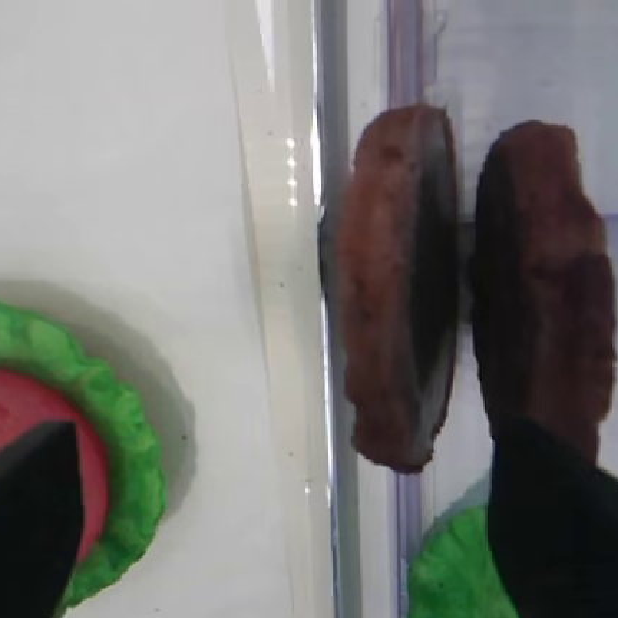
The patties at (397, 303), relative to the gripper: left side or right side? right
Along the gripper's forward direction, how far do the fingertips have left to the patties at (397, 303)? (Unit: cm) around 3.3 cm
